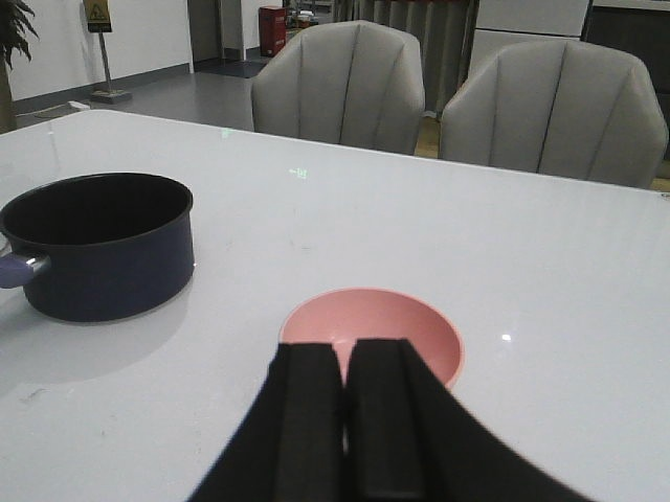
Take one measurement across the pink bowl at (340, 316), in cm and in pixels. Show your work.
True size ≈ 13.3 cm
Edges: (283, 325), (462, 343)
Size in pixels = √((462 - 283)² + (343 - 325)²) = 180 px
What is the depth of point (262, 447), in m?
0.08
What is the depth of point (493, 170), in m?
0.87
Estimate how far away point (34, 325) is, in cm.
46.7
